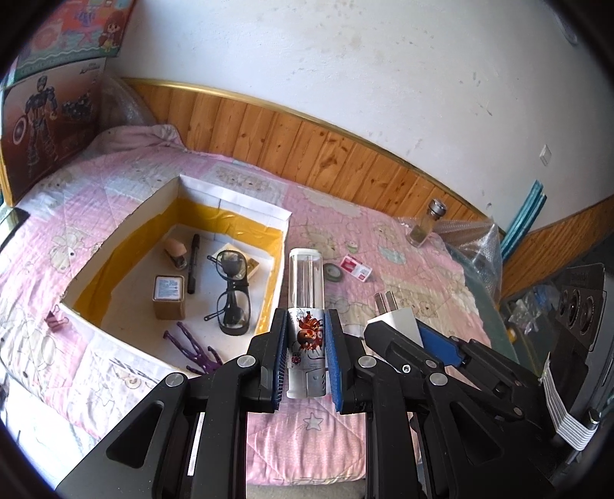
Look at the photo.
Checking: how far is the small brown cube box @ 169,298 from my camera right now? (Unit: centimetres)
27.8 cm.
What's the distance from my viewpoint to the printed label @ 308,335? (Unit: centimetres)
11.2 cm.
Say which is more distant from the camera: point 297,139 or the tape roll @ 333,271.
Point 297,139.
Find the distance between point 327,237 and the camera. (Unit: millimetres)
612 mm.
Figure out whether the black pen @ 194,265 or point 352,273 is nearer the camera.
The black pen @ 194,265.
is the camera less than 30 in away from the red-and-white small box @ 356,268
Yes.
